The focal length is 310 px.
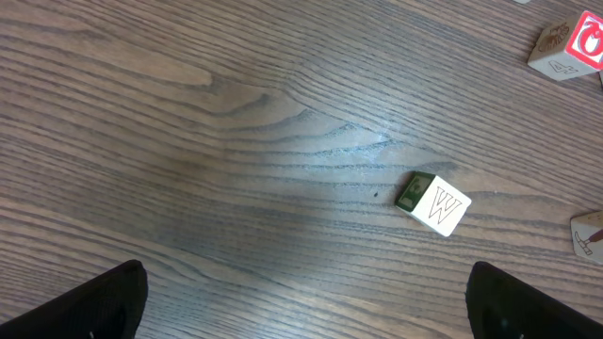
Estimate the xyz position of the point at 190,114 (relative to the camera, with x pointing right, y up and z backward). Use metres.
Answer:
(-0.076, 0.038, -0.207)

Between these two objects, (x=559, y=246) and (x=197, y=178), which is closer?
(x=197, y=178)

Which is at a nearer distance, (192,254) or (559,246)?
(192,254)

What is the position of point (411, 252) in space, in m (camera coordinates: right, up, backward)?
(0.081, -0.062, -0.228)

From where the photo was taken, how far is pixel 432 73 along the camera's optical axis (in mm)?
221

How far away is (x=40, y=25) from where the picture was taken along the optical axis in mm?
195

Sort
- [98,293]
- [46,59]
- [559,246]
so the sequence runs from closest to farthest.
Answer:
[98,293], [46,59], [559,246]

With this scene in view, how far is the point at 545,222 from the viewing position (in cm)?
23.7

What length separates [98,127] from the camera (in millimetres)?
202

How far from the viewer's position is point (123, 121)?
20.3cm

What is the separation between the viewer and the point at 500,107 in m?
0.23

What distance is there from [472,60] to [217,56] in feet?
0.60

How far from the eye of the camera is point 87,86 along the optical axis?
200 mm

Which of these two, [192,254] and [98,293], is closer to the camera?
[98,293]

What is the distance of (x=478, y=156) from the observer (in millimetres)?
228

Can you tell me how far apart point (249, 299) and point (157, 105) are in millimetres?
149

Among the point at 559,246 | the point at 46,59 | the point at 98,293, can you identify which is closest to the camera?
the point at 98,293

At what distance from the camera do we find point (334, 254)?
0.731 ft

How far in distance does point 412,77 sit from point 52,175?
0.839 feet

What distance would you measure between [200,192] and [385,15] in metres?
0.18

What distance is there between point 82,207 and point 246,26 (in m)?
0.17

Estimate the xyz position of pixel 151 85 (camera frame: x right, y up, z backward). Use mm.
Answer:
(-101, 57, -204)

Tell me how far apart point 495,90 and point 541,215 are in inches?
4.09
